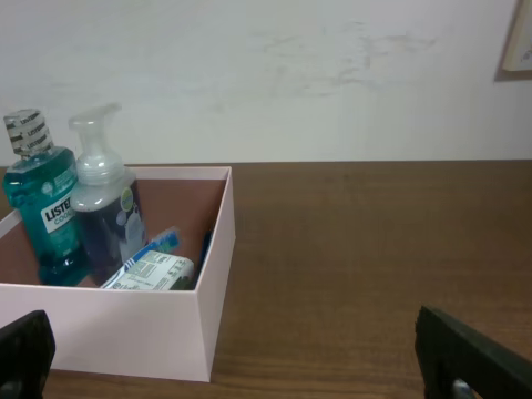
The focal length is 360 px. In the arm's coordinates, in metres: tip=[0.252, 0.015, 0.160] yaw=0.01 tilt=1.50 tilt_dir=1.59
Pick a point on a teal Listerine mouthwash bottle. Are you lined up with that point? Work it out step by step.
Teal Listerine mouthwash bottle: at (45, 216)
Where the gripper would land, going straight down: below the picture
Error right in the picture ≈ -0.168 m
Error up in the picture ≈ 0.207 m
Picture right, in the arm's axes = (cos(yaw), sin(yaw)) = (cos(0.01), sin(0.01)) = (1.000, 0.010)
Picture up, in the arm's axes = (-sin(yaw), cos(yaw)) = (-0.010, 1.000)
Move = error right · picture right + error up · picture up = -0.168 · (1.000, 0.010) + 0.207 · (-0.010, 1.000) = (-0.170, 0.205) m
New position = tip + move = (0.252, 0.015) + (-0.170, 0.205) = (0.082, 0.220) m
Distance to move = √((-0.170)² + 0.205²) = 0.266 m
Lined up (within 0.02 m)? 0.266 ≥ 0.02, so no
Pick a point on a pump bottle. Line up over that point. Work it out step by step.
Pump bottle: at (104, 211)
Where the gripper would land, going straight down: below the picture
Error right in the picture ≈ -0.117 m
Error up in the picture ≈ 0.215 m
Picture right, in the arm's axes = (cos(yaw), sin(yaw)) = (cos(0.01), sin(0.01)) = (1.000, 0.010)
Picture up, in the arm's axes = (-sin(yaw), cos(yaw)) = (-0.010, 1.000)
Move = error right · picture right + error up · picture up = -0.117 · (1.000, 0.010) + 0.215 · (-0.010, 1.000) = (-0.119, 0.214) m
New position = tip + move = (0.252, 0.015) + (-0.119, 0.214) = (0.133, 0.229) m
Distance to move = √((-0.119)² + 0.214²) = 0.245 m
Lined up to begin with (within 0.02 m)? 0.245 ≥ 0.02, so no
